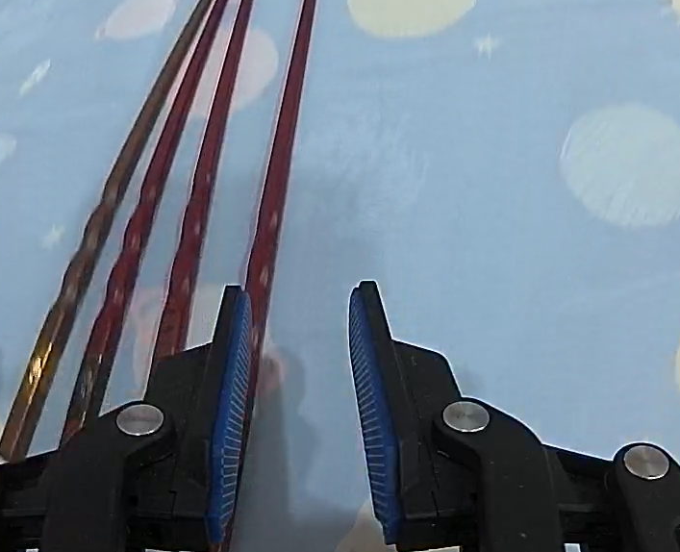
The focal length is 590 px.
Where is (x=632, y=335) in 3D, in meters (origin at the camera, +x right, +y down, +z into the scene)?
(0.078, 0.019, 0.147)

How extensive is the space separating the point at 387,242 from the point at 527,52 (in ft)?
0.298

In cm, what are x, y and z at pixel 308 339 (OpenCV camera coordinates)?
(-0.8, 1.8, 16.3)

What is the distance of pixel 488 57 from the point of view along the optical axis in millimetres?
198

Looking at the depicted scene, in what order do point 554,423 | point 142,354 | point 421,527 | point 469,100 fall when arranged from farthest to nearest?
point 469,100, point 142,354, point 554,423, point 421,527

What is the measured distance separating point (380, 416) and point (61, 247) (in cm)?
14.7

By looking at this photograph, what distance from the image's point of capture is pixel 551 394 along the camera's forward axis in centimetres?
14.5

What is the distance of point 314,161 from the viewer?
0.189 metres

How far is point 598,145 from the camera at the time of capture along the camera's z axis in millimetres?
174

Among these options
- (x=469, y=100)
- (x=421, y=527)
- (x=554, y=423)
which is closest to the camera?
(x=421, y=527)

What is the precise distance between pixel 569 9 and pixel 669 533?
20.1 cm

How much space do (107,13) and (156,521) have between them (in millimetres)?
254

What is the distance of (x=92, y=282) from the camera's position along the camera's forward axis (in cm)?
18.1

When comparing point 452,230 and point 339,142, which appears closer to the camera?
point 452,230

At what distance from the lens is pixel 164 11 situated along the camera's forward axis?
24.2 centimetres

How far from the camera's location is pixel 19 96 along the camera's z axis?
233 millimetres

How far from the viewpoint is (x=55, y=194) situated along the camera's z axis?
202mm

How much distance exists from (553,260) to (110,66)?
0.632 feet

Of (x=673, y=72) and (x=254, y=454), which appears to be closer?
(x=254, y=454)

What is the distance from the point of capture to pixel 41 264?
0.188 meters

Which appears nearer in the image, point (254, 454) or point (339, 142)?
point (254, 454)

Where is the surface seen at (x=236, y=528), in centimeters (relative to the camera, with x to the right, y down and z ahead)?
(-2.5, 6.5, 14.2)

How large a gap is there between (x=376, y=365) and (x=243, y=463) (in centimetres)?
6.8
